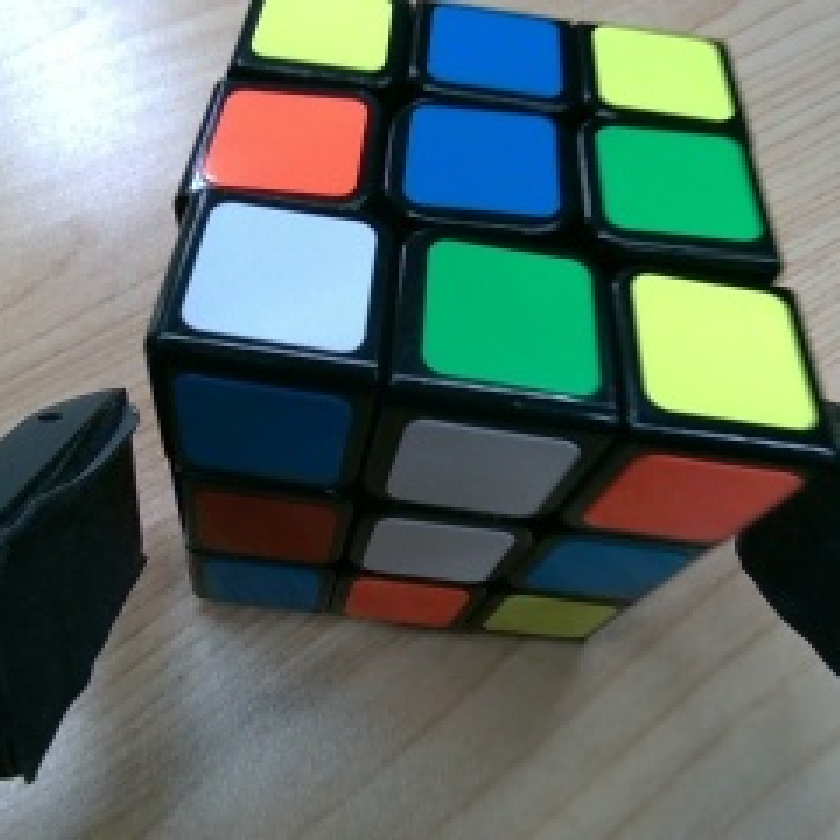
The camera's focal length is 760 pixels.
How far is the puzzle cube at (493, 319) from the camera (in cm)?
5.8
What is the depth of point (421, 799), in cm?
9.6
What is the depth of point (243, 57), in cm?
7.0
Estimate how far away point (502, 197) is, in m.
0.063
